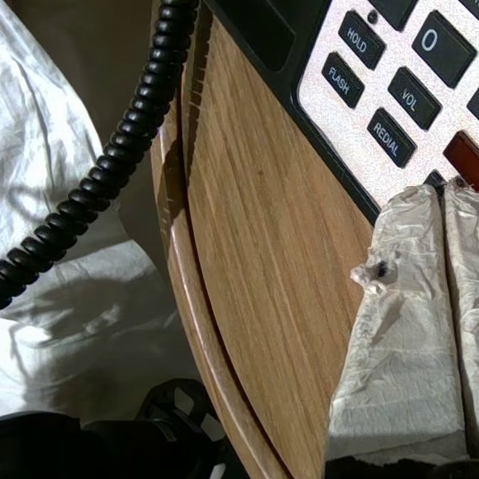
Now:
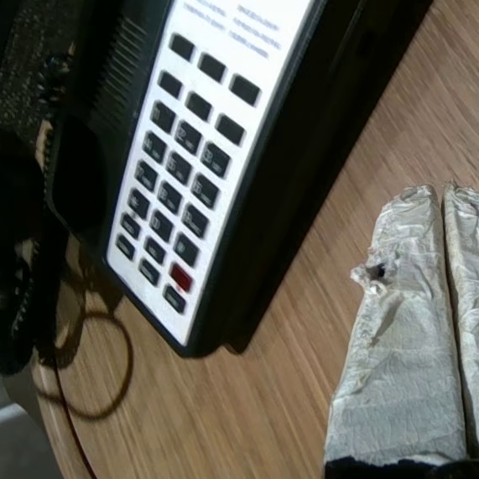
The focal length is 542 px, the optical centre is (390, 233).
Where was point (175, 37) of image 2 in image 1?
out of view
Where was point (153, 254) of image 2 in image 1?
[408, 108]
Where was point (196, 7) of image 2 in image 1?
out of view
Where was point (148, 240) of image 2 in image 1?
[402, 72]
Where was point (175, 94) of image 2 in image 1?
out of view
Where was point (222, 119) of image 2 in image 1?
out of view
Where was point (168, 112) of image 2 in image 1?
out of view
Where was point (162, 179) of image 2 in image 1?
out of view
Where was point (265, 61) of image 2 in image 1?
out of view
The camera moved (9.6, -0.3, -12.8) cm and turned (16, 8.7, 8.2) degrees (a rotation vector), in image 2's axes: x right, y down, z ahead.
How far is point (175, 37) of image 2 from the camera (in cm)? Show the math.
In image 1: out of view, so can't triangulate
Depth ≈ 22.9 cm
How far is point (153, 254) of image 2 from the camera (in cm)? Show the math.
In image 1: (408, 108)
Lens distortion: small
Corrected for the turn = (408, 108) rotated by (-16, -8.7, -8.2) degrees = (319, 266)
Shift in x = 319 − 153 = 166 px
Pixels from centre = 319 − 390 = -71 px
Depth = (focal length × move right − pixels from centre × move ahead) / shift = (542 × 9.6 − (-71) × (-12.8)) / 166 = (5203.2 − 908.8) / 166 = 4294.4 / 166 = 25.9 cm
